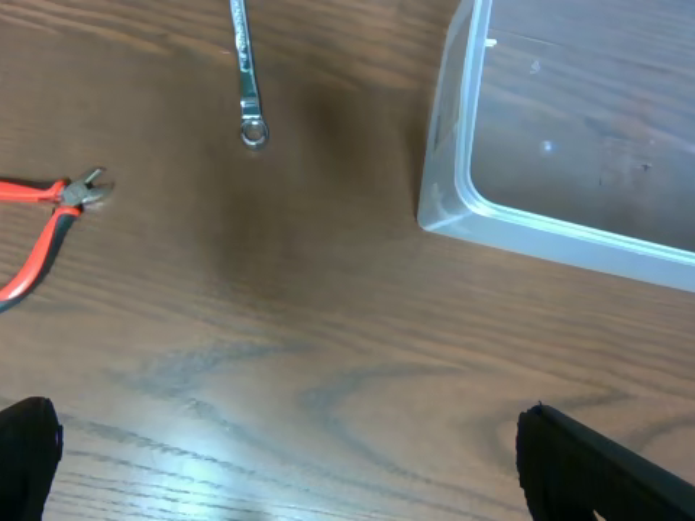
Prompt: Is the fingertip distance to the silver wrench shorter than 10 centimeters? Reply YES or NO.
Response: NO.

